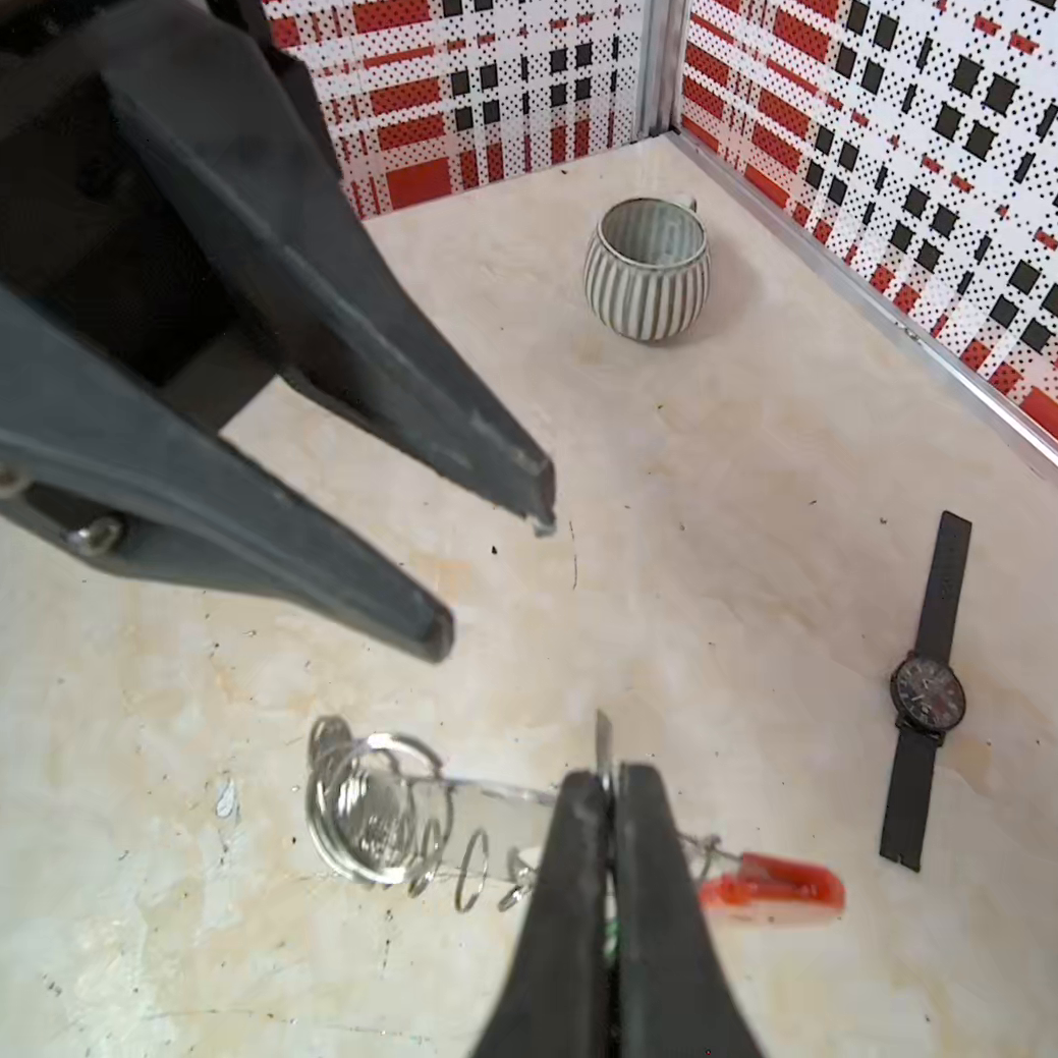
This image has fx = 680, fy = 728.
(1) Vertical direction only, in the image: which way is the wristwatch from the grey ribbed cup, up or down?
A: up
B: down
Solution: B
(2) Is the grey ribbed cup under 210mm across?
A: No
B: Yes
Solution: B
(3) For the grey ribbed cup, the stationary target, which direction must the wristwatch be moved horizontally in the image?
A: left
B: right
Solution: A
